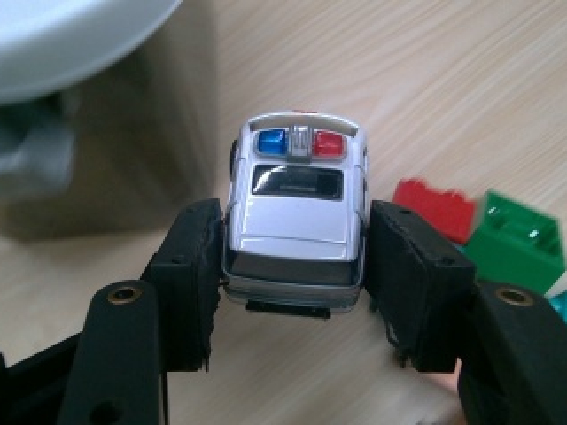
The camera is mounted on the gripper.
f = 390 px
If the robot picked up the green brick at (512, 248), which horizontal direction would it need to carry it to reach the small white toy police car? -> left
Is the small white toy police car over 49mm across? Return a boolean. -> False
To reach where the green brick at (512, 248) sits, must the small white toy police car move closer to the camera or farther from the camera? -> farther
